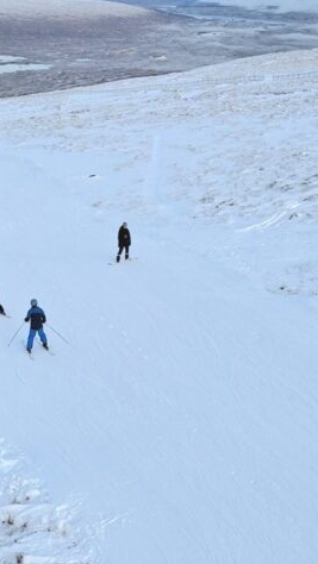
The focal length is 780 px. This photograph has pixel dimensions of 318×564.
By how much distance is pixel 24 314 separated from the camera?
18.3 m

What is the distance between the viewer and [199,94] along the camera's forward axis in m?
48.9

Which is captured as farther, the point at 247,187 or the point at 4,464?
the point at 247,187

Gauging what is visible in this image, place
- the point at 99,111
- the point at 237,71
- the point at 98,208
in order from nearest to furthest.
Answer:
the point at 98,208 < the point at 99,111 < the point at 237,71

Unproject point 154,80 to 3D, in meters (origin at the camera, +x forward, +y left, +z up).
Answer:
(58.97, 0.37, 15.06)

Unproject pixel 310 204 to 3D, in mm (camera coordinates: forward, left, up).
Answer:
(25348, -4836, 2493)

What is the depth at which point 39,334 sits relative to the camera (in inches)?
622

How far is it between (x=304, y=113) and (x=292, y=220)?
1699cm

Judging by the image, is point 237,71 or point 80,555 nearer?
point 80,555

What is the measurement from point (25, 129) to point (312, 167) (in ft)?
60.2

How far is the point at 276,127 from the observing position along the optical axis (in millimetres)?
37037

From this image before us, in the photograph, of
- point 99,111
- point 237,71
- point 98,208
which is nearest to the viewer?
point 98,208

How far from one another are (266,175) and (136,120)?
14.8 meters

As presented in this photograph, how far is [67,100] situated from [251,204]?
27.7 meters

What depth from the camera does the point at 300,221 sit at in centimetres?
2383

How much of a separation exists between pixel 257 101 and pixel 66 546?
37.6 meters

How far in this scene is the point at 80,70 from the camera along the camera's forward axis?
71.2 meters

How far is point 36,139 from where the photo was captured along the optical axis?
3935 cm

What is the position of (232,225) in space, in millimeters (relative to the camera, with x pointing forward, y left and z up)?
(24287, -2270, 1740)

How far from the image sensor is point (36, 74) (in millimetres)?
69077

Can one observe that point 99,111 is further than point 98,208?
Yes

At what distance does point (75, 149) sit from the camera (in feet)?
120

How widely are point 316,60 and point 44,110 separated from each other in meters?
23.9
